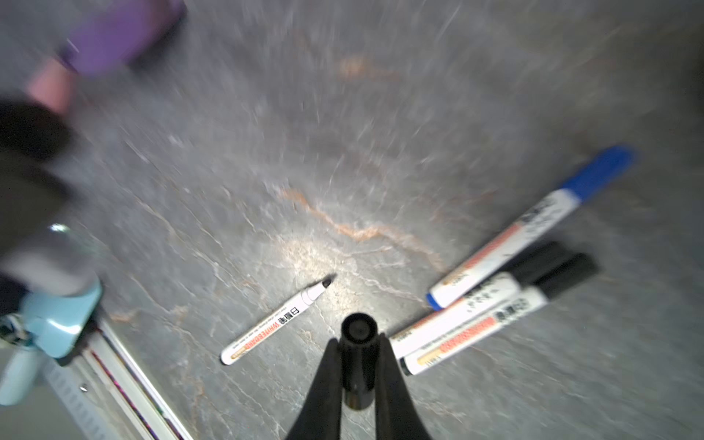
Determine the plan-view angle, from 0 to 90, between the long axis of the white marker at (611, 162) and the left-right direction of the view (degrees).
43

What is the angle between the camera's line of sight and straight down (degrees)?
17

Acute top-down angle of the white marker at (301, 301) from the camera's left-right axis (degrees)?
37

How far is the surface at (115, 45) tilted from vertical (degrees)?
74

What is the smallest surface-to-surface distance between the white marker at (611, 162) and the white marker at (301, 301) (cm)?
7.0

